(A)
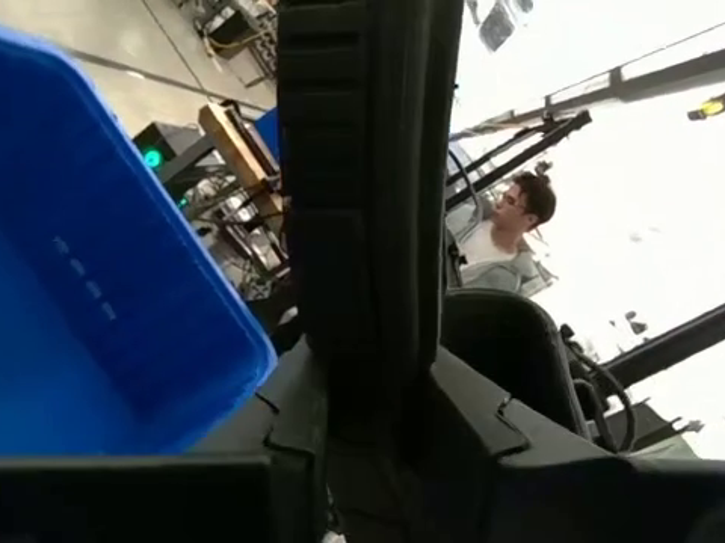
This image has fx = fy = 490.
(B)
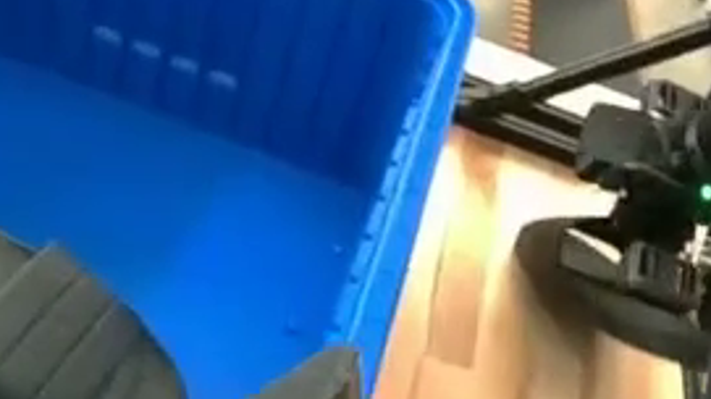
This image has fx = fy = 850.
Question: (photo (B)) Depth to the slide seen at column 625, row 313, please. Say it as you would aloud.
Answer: fifty-nine centimetres

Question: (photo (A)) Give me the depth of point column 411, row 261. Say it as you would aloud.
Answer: eight centimetres

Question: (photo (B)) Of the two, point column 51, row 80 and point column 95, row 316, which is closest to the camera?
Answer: point column 95, row 316

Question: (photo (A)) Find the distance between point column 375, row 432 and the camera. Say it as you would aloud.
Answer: nine centimetres

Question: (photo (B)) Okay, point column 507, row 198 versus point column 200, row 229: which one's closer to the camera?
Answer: point column 200, row 229

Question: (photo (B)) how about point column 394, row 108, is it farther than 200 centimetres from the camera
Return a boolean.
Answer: false

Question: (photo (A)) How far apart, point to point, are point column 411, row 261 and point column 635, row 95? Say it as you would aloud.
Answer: two hundred eighty-one centimetres

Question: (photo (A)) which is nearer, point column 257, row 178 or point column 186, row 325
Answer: point column 186, row 325

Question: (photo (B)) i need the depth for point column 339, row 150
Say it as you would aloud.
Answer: seventy-two centimetres

